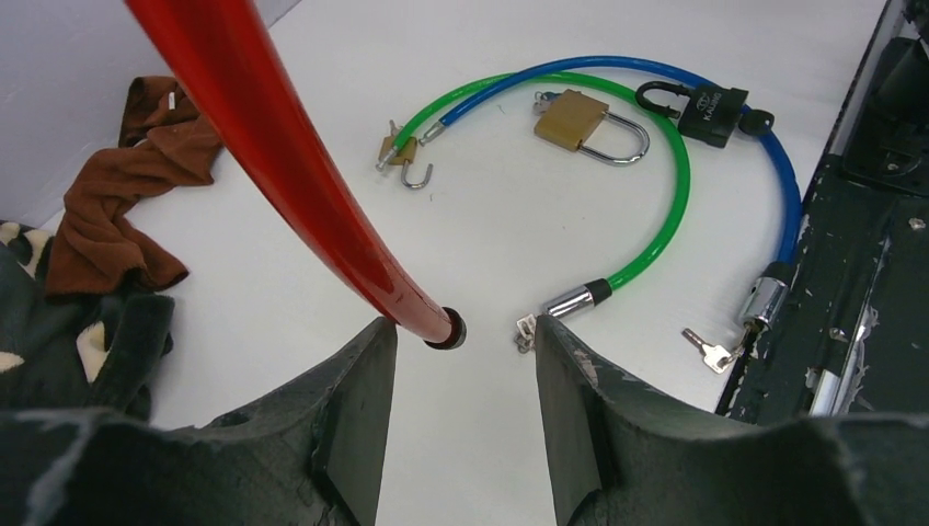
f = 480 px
Question: my fingertips and the small silver key at x=718, y=356: how far apart? A rough figure will do.
Answer: Estimated at 29 centimetres.

